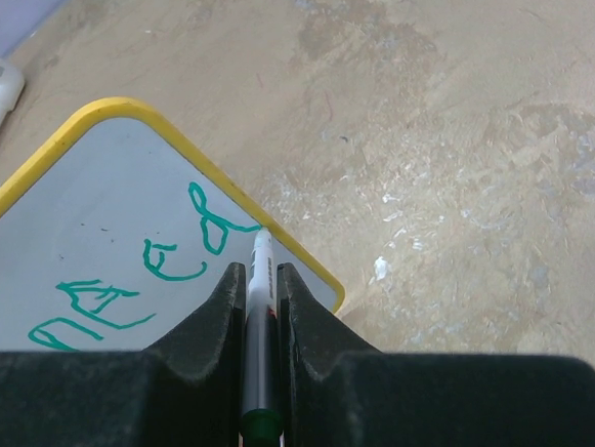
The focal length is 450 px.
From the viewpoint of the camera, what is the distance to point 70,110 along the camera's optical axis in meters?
0.47

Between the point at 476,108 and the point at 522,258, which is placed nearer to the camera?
the point at 522,258

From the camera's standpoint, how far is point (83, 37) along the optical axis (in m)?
0.50

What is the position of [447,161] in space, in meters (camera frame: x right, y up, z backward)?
(0.106, 0.044, -0.325)

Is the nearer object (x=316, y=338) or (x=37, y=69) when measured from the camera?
(x=316, y=338)

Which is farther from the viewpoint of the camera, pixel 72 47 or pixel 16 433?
pixel 72 47

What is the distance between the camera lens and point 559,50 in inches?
12.74

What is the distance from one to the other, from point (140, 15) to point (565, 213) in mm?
446

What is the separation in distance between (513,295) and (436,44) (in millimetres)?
199

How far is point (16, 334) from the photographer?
0.594ft

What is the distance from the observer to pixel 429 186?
0.32 m

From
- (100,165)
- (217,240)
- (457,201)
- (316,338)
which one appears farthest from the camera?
(457,201)

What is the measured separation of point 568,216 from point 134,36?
0.44 metres

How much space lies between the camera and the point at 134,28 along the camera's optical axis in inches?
18.59

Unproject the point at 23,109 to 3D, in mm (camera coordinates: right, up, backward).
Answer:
(-321, 133, -496)

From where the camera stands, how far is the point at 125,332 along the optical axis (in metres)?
0.21

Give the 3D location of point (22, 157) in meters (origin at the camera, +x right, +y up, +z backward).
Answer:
(-0.306, 0.073, -0.472)

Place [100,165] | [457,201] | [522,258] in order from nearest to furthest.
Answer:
[100,165] < [522,258] < [457,201]

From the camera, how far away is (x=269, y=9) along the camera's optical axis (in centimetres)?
41.8

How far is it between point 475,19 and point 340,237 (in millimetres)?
198

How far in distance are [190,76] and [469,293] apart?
31.4cm

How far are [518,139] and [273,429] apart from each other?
11.59 inches

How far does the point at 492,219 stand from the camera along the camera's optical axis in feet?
1.00
